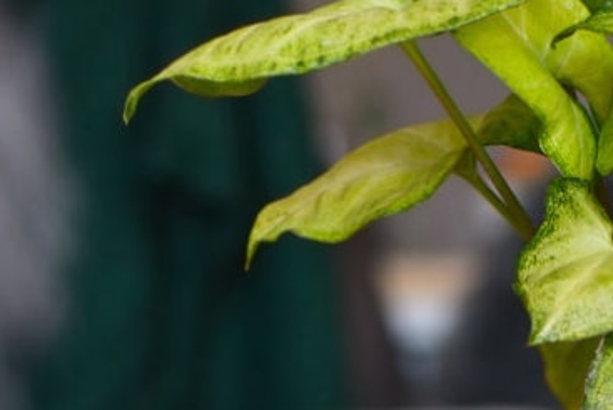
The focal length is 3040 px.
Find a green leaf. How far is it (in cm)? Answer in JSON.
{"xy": [373, 17], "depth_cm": 74.5}
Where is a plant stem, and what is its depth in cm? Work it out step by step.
Pixel: (475, 144)
Endpoints: (408, 41), (530, 238)
Span in pixels = sqrt((530 - 408)^2 + (238 - 41)^2) = 232 px
Real span: about 6.1 cm
Depth = focal length * real span / span in pixels = 3040 * 6.1 / 232 = 79.9 cm
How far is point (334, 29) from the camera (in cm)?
74.5
